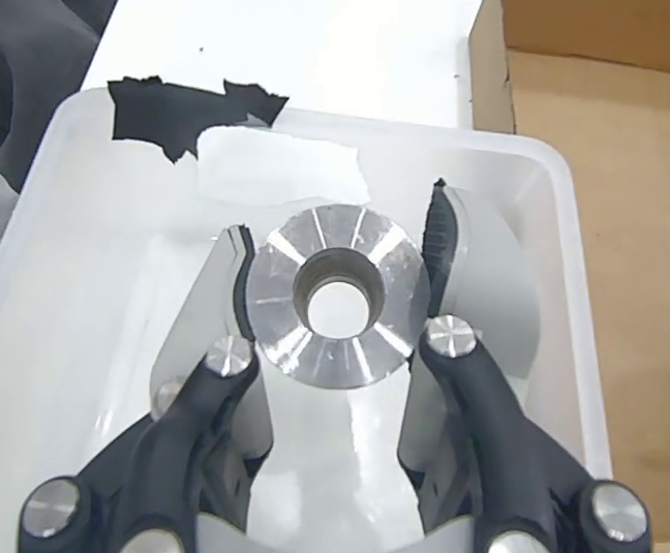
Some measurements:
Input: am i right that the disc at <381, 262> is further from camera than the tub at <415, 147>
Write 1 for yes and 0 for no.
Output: 0
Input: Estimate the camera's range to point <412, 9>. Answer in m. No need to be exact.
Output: roughly 0.36 m
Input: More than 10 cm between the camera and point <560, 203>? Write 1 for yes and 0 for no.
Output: 1
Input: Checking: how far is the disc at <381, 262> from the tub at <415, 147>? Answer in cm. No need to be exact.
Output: roughly 9 cm
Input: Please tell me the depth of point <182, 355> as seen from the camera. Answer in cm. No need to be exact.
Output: roughly 10 cm
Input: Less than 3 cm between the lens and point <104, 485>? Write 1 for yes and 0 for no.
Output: 0
